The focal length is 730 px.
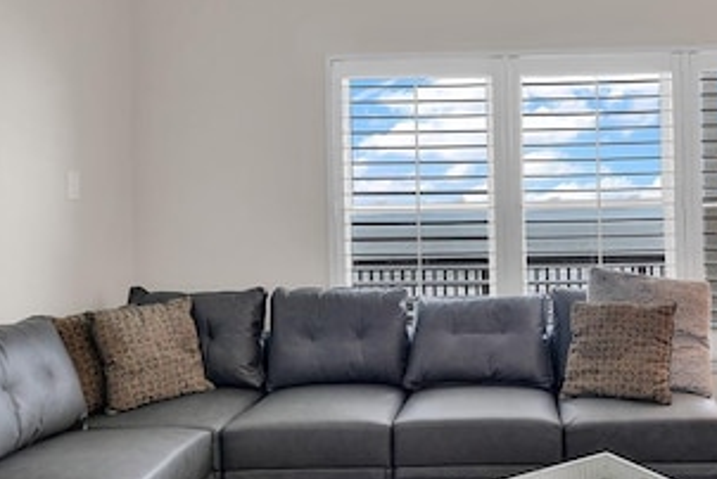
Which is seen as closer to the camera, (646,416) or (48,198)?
(646,416)

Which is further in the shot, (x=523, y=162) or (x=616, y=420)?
(x=523, y=162)

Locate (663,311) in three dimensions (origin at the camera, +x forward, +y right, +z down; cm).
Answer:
(288, 128, 30)

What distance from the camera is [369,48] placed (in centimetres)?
385

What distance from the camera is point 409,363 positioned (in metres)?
3.29

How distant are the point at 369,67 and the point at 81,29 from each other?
1.37 m

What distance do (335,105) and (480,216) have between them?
38.2 inches

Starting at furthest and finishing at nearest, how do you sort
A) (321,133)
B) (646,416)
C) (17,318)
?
(321,133), (17,318), (646,416)

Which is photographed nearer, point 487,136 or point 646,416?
point 646,416

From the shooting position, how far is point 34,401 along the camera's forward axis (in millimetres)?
2679

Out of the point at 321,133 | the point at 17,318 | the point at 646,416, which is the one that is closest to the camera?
the point at 646,416

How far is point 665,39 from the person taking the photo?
351 centimetres

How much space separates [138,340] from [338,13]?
191cm

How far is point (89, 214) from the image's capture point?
12.4 feet

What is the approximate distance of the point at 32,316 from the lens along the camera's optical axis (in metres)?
3.30

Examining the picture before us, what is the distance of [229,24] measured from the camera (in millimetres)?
4007

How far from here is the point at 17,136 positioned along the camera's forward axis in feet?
10.8

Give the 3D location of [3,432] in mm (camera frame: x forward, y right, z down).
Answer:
(2497, -1069, 595)

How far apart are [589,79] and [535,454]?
1954 millimetres

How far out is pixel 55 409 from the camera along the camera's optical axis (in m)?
2.77

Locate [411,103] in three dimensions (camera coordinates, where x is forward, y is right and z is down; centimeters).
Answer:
(382, 30, -72)

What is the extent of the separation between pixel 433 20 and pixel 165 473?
2.51 meters

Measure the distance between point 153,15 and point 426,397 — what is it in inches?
99.3
